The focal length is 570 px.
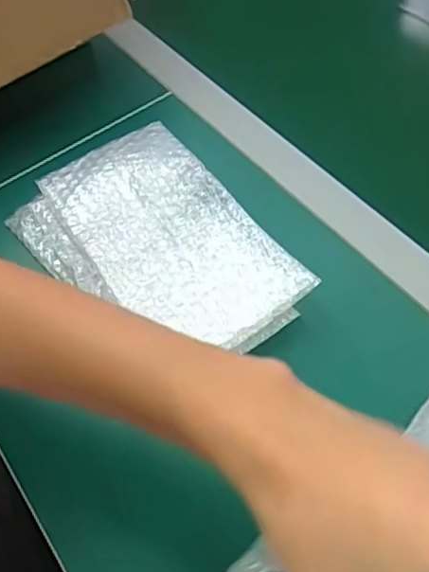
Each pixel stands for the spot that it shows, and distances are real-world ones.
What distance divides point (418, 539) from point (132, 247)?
289 millimetres

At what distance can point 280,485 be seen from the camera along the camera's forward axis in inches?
8.28

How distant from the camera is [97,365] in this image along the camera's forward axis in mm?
253

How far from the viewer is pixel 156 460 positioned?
1.373 feet

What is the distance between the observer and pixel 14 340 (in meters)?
0.278

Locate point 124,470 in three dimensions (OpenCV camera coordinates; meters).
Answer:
(-0.065, 0.133, 0.415)

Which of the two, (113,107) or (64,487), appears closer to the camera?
(64,487)

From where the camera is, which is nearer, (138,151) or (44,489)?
(44,489)

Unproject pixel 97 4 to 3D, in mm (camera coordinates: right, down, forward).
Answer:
(-98, -236, 459)

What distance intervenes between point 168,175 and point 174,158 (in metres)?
0.018

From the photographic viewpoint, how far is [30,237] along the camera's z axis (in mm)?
461

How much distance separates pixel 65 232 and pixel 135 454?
17.5cm

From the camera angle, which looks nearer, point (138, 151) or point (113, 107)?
point (138, 151)

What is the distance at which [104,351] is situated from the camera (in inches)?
9.94

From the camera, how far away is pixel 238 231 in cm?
42.7

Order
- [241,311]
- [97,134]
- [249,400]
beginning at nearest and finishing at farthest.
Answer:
1. [249,400]
2. [241,311]
3. [97,134]

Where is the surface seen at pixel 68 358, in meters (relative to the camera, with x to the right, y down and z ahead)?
(-0.068, 0.033, 0.261)

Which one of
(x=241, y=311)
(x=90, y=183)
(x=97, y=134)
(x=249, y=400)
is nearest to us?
(x=249, y=400)

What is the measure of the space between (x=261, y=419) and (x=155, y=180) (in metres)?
0.266

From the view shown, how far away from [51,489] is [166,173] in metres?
0.250

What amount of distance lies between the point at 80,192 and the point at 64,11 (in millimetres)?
152

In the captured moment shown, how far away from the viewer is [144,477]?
16.31 inches

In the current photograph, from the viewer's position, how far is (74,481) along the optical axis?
1.342ft
